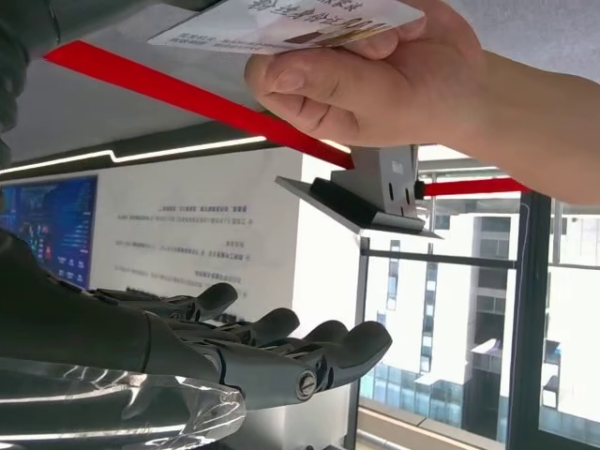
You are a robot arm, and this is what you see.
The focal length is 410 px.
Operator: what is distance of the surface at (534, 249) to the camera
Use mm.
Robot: approx. 2891 mm
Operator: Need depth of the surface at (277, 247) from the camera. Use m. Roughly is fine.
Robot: approx. 3.07 m
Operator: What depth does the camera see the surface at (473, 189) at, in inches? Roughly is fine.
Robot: approx. 54 in
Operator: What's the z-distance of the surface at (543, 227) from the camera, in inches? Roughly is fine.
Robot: approx. 114 in
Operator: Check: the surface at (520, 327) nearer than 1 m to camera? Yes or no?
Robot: no
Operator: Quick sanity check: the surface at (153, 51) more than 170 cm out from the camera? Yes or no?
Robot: yes
